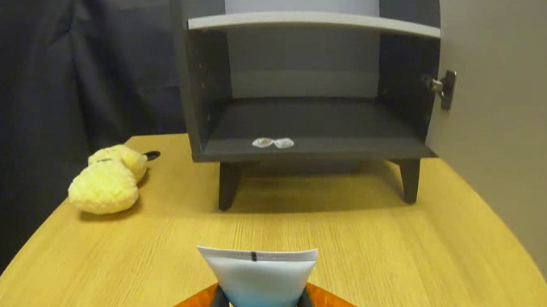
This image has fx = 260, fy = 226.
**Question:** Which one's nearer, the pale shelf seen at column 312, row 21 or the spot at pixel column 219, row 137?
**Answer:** The pale shelf seen at column 312, row 21

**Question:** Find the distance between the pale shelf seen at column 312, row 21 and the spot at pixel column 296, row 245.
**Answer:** ~32.7 cm

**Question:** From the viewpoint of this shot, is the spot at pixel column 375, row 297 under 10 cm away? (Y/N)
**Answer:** N

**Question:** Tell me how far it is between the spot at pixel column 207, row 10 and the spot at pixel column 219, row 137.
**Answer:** ~24.0 cm

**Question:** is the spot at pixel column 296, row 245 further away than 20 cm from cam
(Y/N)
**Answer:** Y

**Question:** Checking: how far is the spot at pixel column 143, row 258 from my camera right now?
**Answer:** ~30.2 cm

